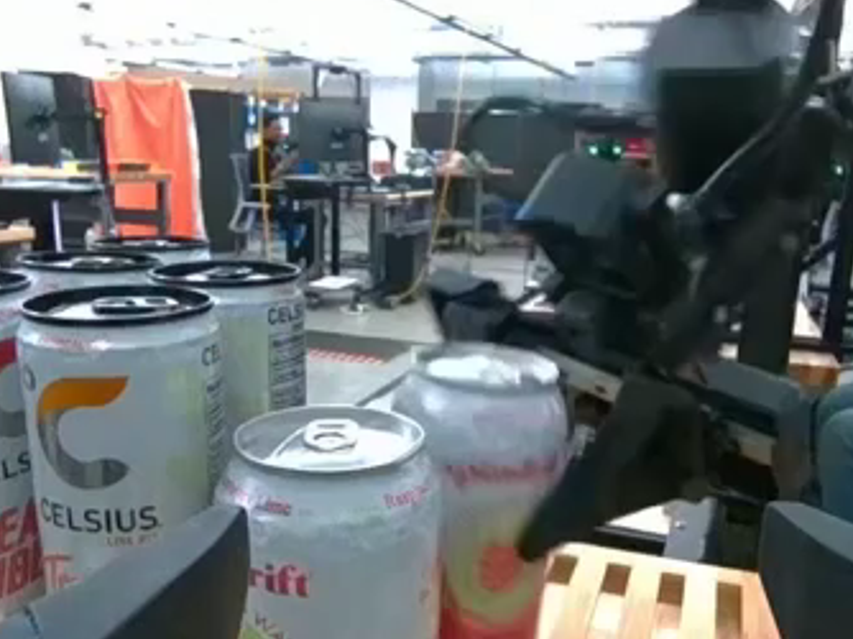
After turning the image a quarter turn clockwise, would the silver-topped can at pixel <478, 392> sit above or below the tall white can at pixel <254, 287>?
Below.

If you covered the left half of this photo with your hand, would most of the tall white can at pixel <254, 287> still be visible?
No.

